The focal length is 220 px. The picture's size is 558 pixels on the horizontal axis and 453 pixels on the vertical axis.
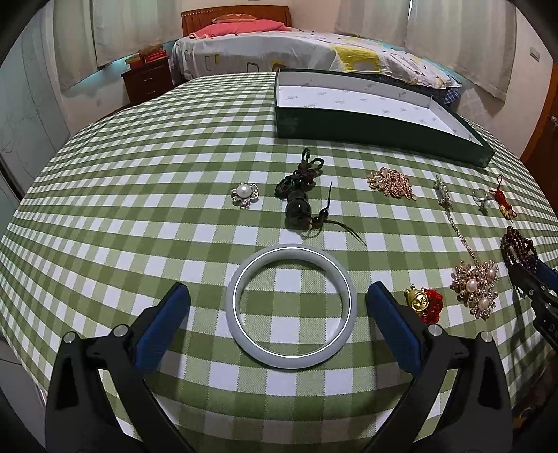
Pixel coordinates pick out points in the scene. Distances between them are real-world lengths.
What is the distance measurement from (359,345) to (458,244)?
12.1 cm

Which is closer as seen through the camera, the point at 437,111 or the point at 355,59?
the point at 437,111

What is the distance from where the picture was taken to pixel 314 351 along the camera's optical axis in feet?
0.290

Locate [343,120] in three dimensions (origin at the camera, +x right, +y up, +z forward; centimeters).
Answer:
(6.3, 10.3, 18.7)

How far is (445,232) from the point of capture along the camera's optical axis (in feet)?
0.456

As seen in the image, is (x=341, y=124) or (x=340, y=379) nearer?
(x=340, y=379)

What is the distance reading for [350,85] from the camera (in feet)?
1.055

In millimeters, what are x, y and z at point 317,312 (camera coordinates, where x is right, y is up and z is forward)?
(21, -47, 108)

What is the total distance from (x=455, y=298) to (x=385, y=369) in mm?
74

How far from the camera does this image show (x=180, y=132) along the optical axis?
0.227 meters

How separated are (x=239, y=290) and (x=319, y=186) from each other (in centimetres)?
10.1

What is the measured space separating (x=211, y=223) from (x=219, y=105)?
0.740 feet

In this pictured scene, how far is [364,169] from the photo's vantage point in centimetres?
18.1

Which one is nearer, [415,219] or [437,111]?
[415,219]

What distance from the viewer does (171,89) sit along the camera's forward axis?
5.115 feet

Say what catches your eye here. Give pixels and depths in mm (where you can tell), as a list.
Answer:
- pale grey-white bangle (291, 251)
- red-and-gold charm (423, 303): 99 mm
- gold brooch (392, 181): 167 mm
- bed (314, 45): 451 mm
- pearl brooch (246, 193): 153 mm
- dark green tray (366, 122): 185 mm

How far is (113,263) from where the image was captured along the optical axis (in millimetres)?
120

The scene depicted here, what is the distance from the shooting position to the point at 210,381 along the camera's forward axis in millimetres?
83
